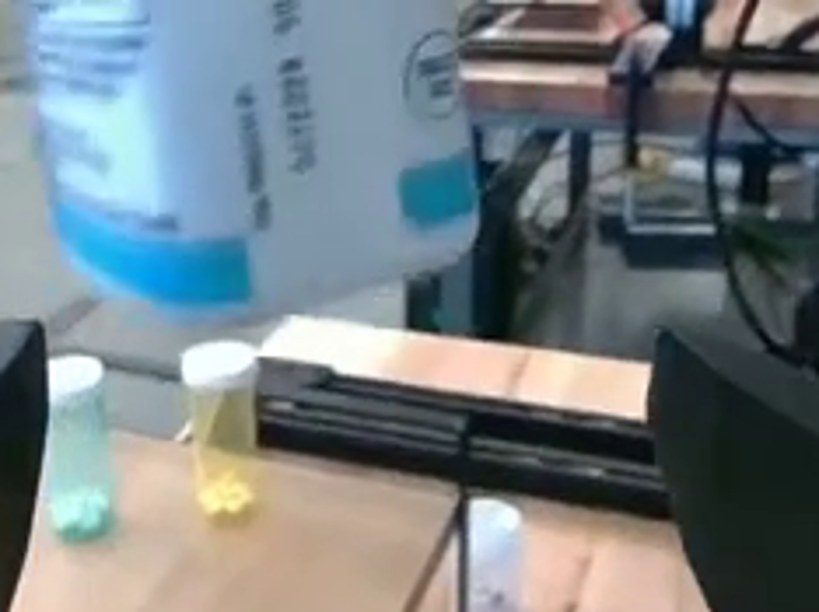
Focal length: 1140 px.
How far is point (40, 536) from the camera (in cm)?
41.2
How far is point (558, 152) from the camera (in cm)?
277.4
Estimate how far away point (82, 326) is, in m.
2.853
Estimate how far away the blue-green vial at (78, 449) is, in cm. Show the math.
Real size ≈ 6.8 cm
Opposite edges: (78, 358), (78, 540)
Size in pixels = 540 - 358 = 182 px
Depth = focal length * real size / size in pixels = 1140 * 6.8 / 182 = 42.6 cm
